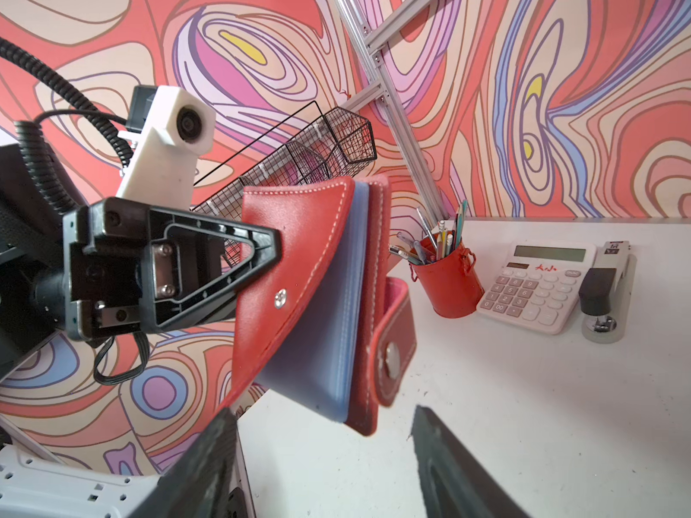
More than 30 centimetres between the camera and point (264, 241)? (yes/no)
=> no
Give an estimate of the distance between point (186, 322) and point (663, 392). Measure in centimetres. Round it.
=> About 45 centimetres apart.
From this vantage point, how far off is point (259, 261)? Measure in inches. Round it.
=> Maybe 6 inches.
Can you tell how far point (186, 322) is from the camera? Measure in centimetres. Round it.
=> The camera is 16 centimetres from point (186, 322).
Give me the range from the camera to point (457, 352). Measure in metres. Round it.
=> Depth: 0.48 metres.
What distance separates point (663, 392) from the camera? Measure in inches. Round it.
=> Maybe 13 inches.
